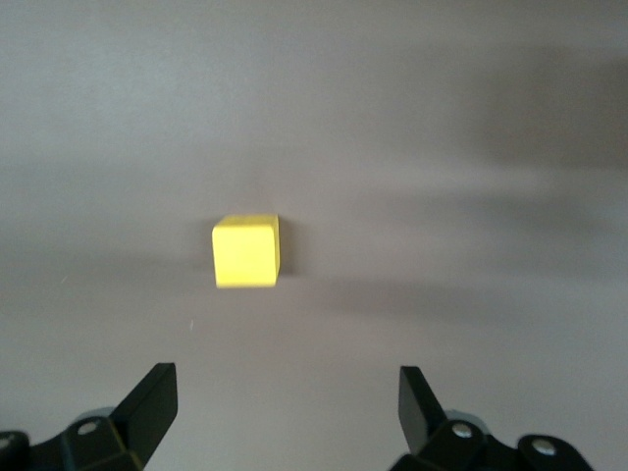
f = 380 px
gripper axis vs the smooth yellow block at [245, 239]: inside 4.2cm? (yes/no)
no
